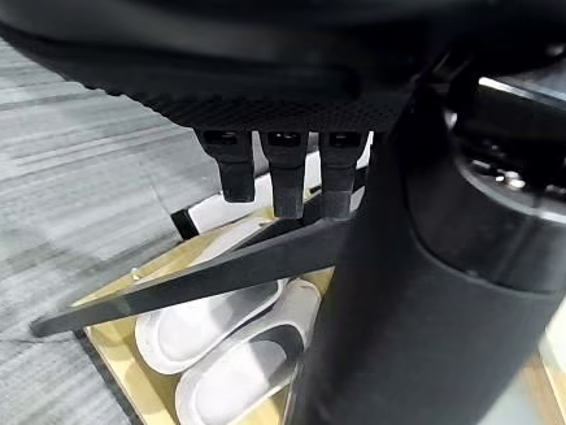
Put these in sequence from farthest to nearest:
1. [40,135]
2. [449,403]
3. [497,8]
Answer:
[40,135], [449,403], [497,8]

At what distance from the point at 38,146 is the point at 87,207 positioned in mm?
124

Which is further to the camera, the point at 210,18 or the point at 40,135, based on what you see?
the point at 40,135

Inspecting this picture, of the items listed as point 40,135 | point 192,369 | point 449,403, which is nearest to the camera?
point 449,403

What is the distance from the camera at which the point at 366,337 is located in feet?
0.216

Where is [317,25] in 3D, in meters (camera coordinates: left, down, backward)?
(-0.005, -0.024, -0.051)

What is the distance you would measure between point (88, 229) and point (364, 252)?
747 millimetres

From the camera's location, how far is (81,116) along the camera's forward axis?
2.495ft

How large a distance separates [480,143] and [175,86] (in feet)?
0.156

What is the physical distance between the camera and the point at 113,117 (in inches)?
31.59

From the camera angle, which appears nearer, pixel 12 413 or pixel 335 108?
pixel 335 108

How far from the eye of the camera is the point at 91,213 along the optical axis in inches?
28.93

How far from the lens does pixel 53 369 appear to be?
25.58 inches

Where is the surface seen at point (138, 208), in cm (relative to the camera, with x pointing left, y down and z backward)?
(27.5, -0.8, -79.4)

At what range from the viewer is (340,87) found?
5.9cm

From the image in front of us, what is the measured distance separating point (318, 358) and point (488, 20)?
0.210 feet

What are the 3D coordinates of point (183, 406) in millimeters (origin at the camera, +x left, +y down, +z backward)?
(108, 213, -457)

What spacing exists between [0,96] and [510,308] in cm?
81.9

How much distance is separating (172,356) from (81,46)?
1.509ft

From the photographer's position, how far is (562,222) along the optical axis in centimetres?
4.7

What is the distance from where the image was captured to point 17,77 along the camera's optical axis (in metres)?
0.705

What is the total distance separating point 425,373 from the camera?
6.4 centimetres

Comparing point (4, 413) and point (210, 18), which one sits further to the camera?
point (4, 413)
